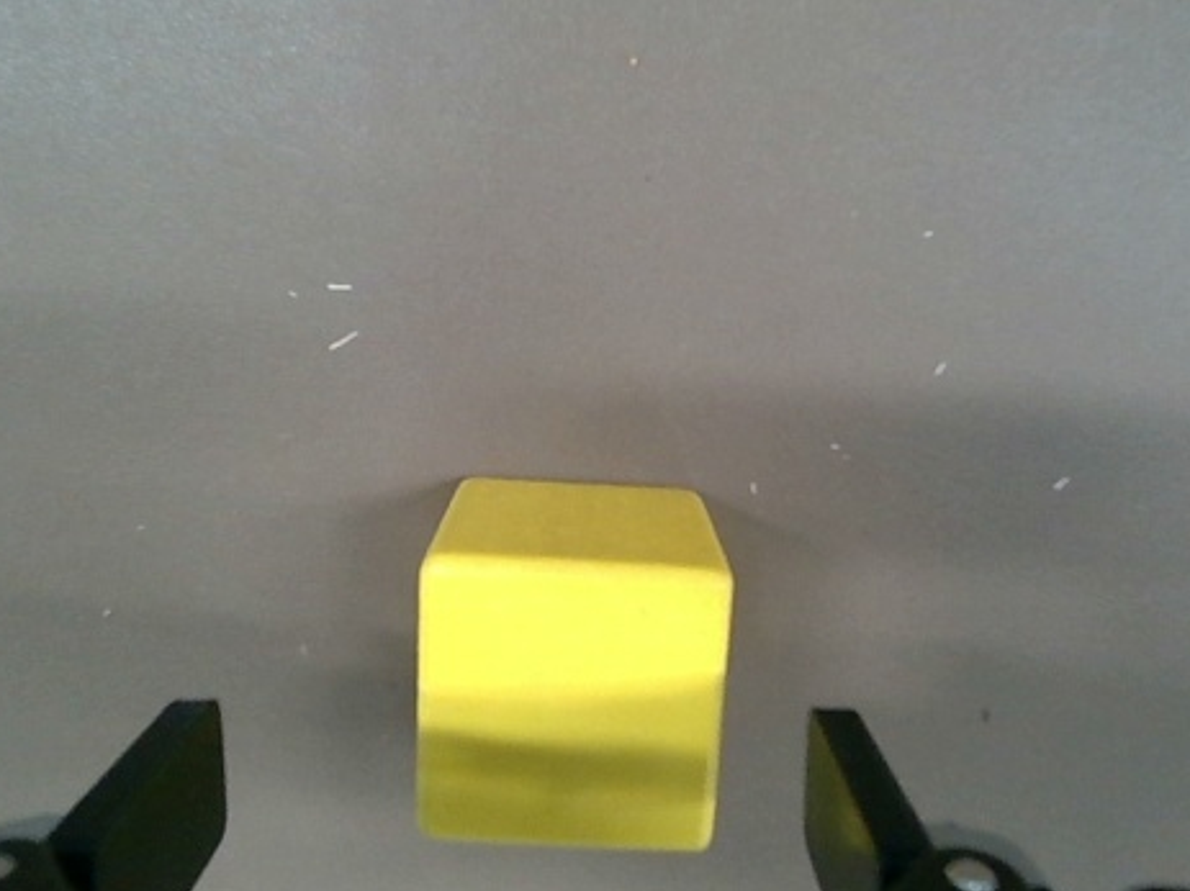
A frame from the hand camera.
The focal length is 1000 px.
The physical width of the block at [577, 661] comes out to 4.9 cm.
